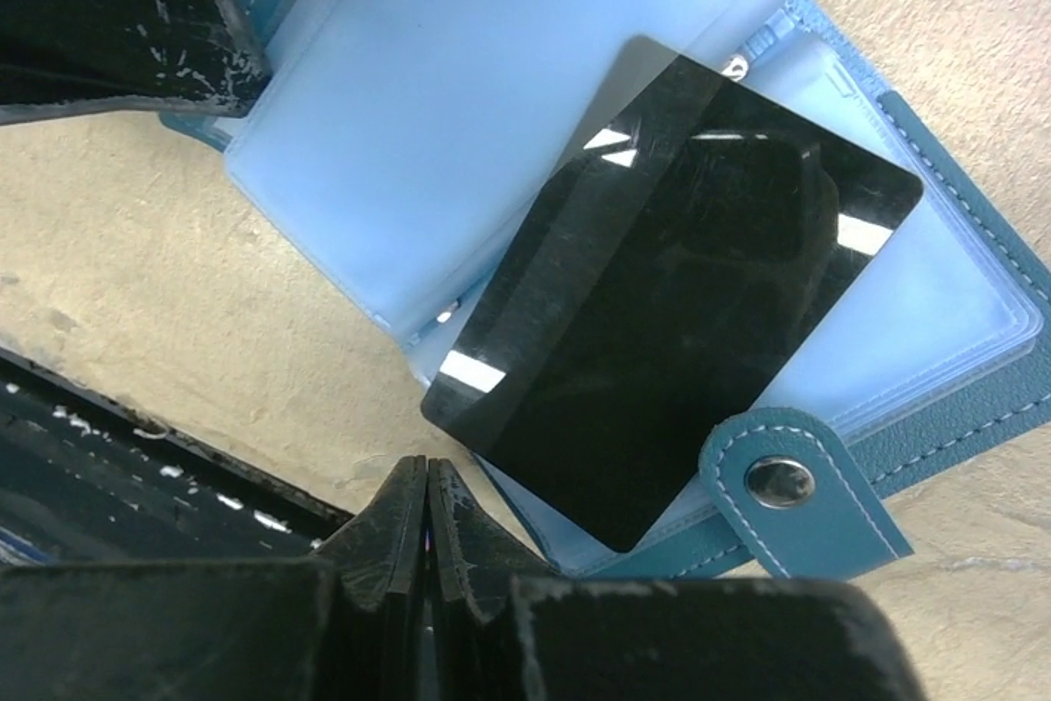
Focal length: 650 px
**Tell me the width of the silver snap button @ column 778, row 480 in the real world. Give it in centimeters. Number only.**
1.1

